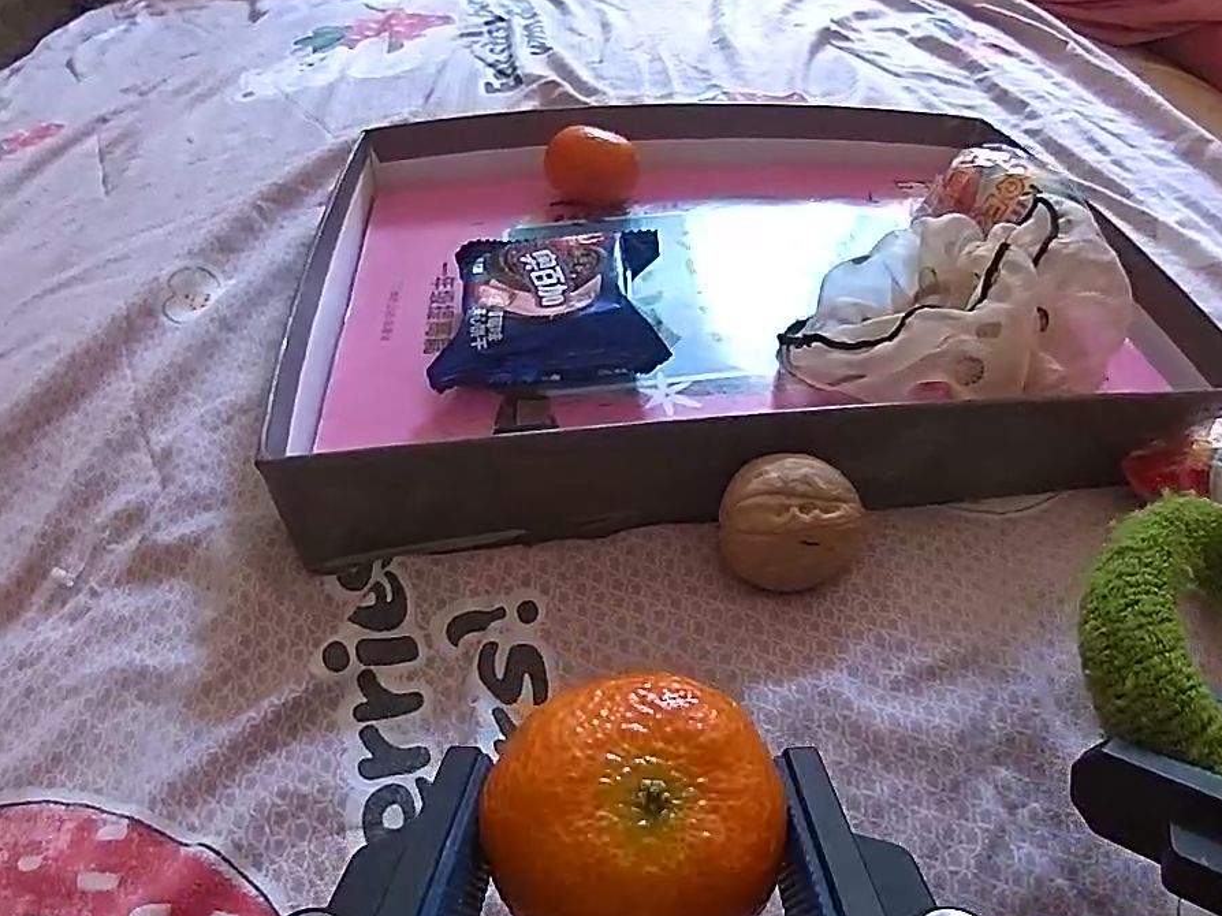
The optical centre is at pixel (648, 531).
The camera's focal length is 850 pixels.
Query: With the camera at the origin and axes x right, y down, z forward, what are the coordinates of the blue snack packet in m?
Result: -0.026, -0.070, 0.233
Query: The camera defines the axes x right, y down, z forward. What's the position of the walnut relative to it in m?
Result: 0.034, -0.007, 0.185
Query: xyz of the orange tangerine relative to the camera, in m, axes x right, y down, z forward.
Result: -0.001, 0.031, 0.094
